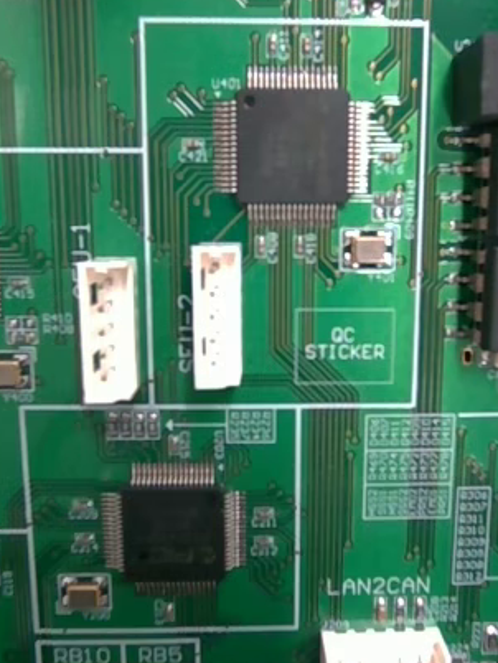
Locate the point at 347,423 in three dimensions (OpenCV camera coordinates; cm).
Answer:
(0.9, 0.9, 6.2)

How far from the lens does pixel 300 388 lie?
0.203 ft

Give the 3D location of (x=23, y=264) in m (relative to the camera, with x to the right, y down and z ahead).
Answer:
(-0.021, -0.006, 0.060)

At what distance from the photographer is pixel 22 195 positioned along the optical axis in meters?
0.06

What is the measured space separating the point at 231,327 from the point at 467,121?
27 mm

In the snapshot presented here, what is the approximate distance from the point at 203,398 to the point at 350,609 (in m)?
0.03

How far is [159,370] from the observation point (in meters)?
0.06

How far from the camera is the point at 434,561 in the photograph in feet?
0.21

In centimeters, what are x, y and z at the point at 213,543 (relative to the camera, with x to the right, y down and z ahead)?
(-0.3, 2.1, 6.4)

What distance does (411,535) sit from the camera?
6.5 cm

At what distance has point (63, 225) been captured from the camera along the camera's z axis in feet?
0.20

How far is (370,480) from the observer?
0.208 ft

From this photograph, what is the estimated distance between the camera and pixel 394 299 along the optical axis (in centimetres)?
6.0

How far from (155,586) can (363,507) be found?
0.073ft

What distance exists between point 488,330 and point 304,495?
0.02 m

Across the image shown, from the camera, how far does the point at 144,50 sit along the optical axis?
0.06 m

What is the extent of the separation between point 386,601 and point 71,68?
59 millimetres
